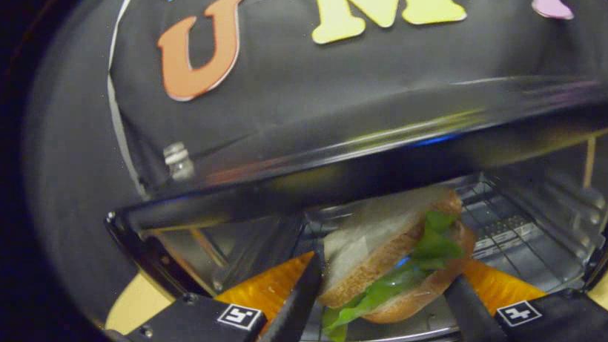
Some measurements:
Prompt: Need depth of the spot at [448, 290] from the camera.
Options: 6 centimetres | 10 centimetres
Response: 10 centimetres

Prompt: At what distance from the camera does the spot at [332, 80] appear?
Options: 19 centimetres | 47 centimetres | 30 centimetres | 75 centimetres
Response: 47 centimetres

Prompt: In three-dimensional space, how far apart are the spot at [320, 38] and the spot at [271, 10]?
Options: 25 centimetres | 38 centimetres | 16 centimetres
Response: 16 centimetres

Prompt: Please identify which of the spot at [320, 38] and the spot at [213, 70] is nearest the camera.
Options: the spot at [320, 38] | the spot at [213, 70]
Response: the spot at [320, 38]

